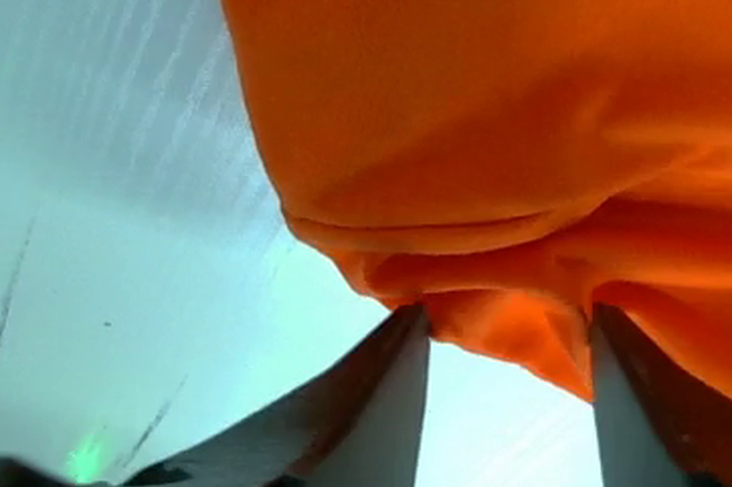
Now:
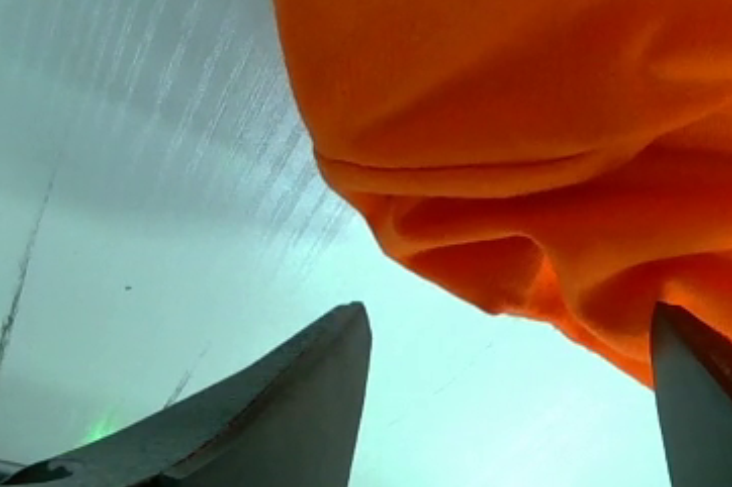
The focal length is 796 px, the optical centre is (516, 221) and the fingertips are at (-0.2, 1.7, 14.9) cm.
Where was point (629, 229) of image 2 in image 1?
[591, 278]
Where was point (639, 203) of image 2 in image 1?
[595, 257]
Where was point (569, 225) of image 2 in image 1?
[531, 276]
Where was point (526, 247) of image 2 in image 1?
[490, 297]
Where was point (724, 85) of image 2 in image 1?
[675, 148]
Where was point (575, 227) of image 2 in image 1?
[537, 278]
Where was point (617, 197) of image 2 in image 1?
[577, 248]
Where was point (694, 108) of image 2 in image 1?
[646, 169]
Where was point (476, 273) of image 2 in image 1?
[439, 321]
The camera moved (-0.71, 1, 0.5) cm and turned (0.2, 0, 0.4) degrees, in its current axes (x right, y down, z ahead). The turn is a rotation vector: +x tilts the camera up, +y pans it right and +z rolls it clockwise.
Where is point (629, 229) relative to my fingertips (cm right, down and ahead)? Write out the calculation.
Match in image 1: (591, 278)
Lens distortion: small
Corrected for the turn = (591, 278) rotated by (-0.2, 0, -0.4) degrees = (591, 280)
Parallax in y = 280 - 229 = 51 px
Pixels from centre = 280 - 221 = 59 px
Depth = (focal length · move down - pixels from centre · move ahead) / parallax = (796 · 1 - 59 · 0.5) / 51 = (796 - 29.5) / 51 = 766.5 / 51 = 15.0 cm
Right of the camera = (x - centre x) · depth / focal length = (629 - 516) · 15.0 / 796 = 2.1 cm
Down from the camera = (y - centre y) · depth / focal length = (229 - 221) · 15.0 / 796 = 0.2 cm
From the fingertips = (right, down, depth) - fingertips = (2.1, 0.2, 15.0) - (-0.2, 1.7, 14.9) = (2.3, -1.5, 0.1) cm
Between the fingers? maybe
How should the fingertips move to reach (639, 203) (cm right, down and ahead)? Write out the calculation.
Match in image 1: (595, 257)
Lens distortion: small
Corrected for the turn = (595, 257) rotated by (-0.2, 0, -0.4) degrees = (595, 259)
Parallax in y = 259 - 203 = 56 px
Pixels from centre = 259 - 221 = 38 px
Depth = (focal length · move down - pixels from centre · move ahead) / parallax = (796 · 1 - 38 · 0.5) / 56 = (796 - 19) / 56 = 777 / 56 = 13.9 cm
Right of the camera = (x - centre x) · depth / focal length = (639 - 516) · 13.9 / 796 = 2.1 cm
Down from the camera = (y - centre y) · depth / focal length = (203 - 221) · 13.9 / 796 = -0.3 cm
From the fingertips = (right, down, depth) - fingertips = (2.1, -0.3, 13.9) - (-0.2, 1.7, 14.9) = (2.3, -2.0, -1.0) cm
Between the fingers? no
